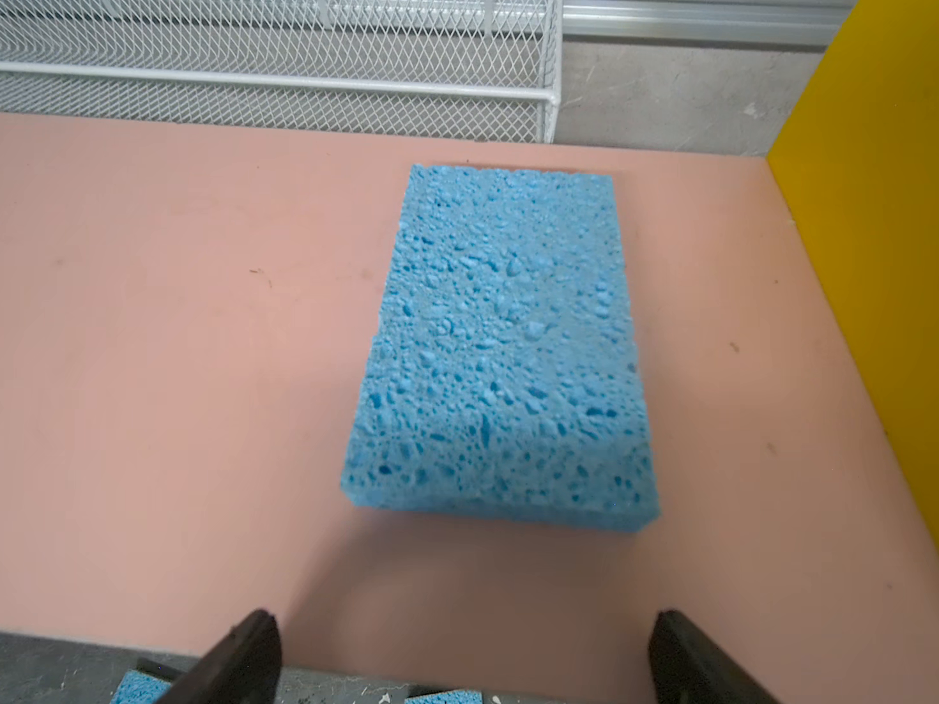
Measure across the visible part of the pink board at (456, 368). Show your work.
Actual span: about 19.3 cm
Edges: (421, 681), (482, 143)
Span in pixels = sqrt((482 - 421)^2 + (681 - 143)^2) = 541 px
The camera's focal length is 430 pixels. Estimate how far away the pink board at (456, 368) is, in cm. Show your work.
Distance from the camera = focal length * actual span / span in pixels = 430 * 19.3 / 541 = 15.3 cm
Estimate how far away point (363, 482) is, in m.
0.102
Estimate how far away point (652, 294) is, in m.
0.151
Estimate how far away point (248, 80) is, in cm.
22.6
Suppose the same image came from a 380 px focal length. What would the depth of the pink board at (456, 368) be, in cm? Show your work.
Distance from the camera = focal length * actual span / span in pixels = 380 * 19.3 / 541 = 13.6 cm
